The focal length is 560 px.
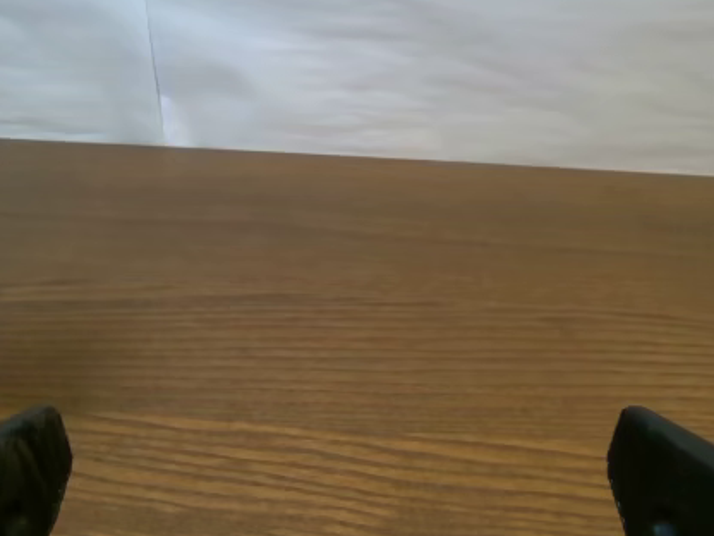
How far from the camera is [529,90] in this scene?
23.24 inches

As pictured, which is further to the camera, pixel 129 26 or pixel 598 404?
pixel 129 26

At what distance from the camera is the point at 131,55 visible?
582 mm

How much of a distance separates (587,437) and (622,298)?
152 mm

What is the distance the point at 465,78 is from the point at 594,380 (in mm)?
355

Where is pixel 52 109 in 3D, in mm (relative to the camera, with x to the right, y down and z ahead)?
(-344, -179, 617)

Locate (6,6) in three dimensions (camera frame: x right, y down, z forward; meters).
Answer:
(-0.360, -0.268, 0.556)

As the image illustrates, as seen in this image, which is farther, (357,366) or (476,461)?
(357,366)

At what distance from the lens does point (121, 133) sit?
0.63 m

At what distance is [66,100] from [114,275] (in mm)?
303

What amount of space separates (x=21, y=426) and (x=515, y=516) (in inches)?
9.66

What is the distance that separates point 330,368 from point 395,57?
1.184 ft

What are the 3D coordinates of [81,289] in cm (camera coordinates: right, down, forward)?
(-20.5, 1.6, 40.9)

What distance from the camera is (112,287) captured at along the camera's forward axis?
0.41m

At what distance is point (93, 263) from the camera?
437 mm

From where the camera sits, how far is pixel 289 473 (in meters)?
0.29

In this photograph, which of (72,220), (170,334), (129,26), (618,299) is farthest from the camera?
(129,26)

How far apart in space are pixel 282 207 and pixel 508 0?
0.967ft

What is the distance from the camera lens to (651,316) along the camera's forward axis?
1.359 feet

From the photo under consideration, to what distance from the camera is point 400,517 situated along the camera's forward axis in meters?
0.27

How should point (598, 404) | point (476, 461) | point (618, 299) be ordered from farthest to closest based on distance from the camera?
point (618, 299), point (598, 404), point (476, 461)

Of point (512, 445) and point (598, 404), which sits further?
point (598, 404)

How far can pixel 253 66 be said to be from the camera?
1.919ft
